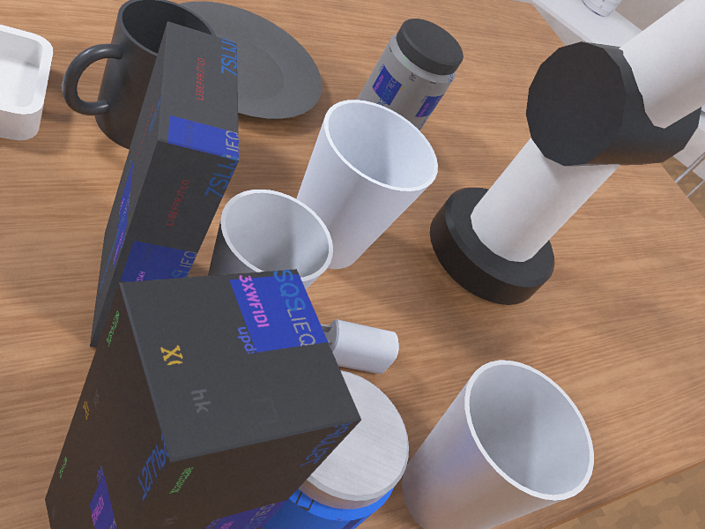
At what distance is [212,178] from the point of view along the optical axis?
0.356m

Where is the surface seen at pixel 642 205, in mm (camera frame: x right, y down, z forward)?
(341, -69, 868)

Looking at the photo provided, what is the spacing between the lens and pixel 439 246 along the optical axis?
64.1 centimetres

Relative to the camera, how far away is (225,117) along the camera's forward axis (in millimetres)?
363

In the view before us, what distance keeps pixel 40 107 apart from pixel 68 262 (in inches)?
4.80

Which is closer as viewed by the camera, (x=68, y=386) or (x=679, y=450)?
(x=68, y=386)

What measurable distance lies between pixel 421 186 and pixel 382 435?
20.1cm

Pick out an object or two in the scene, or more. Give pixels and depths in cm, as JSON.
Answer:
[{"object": "cup", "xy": [513, 438], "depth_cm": 48.7}, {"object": "jar", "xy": [414, 70], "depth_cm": 66.0}]

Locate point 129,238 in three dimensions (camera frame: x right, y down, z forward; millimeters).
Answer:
(-115, -13, 383)

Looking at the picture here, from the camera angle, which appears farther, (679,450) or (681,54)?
(679,450)

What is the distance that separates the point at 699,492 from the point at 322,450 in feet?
5.446

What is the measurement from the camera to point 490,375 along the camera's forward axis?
0.455 m

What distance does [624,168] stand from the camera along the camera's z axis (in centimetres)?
90.6

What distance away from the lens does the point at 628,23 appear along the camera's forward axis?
1.825 m

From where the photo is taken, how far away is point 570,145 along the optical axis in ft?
1.744

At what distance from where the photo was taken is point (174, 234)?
0.384 m

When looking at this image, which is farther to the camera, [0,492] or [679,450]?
[679,450]

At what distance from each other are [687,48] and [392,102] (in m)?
0.278
